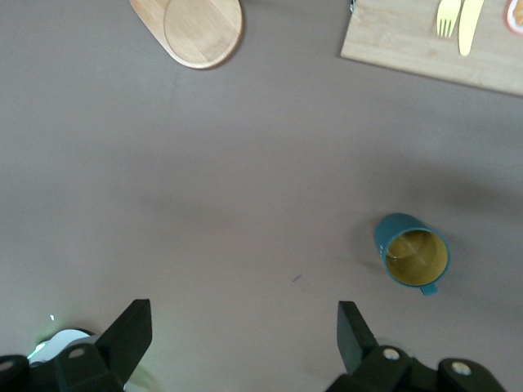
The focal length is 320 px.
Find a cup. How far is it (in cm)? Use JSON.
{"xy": [414, 252], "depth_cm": 47.3}
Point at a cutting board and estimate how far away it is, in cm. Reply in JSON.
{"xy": [391, 33], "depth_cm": 44.1}
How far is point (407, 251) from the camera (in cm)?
48.2
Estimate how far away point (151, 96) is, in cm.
53.8
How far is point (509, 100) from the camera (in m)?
0.443
